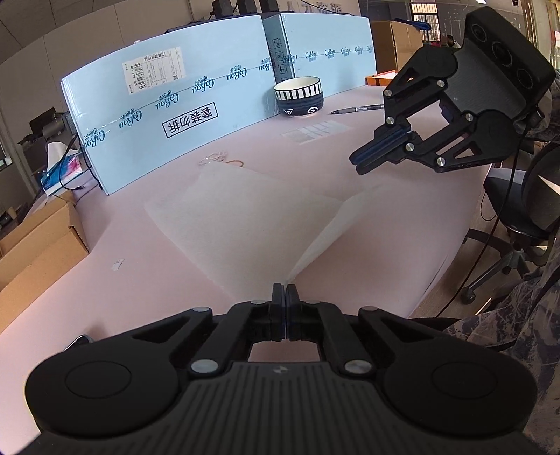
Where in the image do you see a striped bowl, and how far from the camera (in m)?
(298,96), 0.530 m

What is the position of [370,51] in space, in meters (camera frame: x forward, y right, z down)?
(0.791, 0.342, -0.669)

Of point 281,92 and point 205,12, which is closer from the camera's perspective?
point 281,92

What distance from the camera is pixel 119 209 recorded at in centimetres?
39.6

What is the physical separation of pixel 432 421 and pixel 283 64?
29.86 inches

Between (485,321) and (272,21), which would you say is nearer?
(485,321)

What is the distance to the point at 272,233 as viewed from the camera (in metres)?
0.258

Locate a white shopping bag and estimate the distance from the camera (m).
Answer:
[245,217], 0.291 m

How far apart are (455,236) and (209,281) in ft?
0.766

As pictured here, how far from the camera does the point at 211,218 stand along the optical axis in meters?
0.303

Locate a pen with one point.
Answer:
[357,109]

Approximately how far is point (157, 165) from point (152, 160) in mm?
17

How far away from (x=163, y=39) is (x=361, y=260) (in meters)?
0.547

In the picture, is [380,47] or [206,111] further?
[380,47]

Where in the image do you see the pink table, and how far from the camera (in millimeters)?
[123,298], 222 millimeters

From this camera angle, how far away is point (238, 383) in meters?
0.052

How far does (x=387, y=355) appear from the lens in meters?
0.064

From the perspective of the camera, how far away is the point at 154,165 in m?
0.509

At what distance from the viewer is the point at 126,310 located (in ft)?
0.685

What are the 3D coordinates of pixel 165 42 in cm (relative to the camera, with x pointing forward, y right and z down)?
(40.0, -23.7, -38.2)

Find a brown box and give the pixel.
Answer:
[32,242]

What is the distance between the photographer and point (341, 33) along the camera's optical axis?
0.664 metres

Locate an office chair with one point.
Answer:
(518, 217)
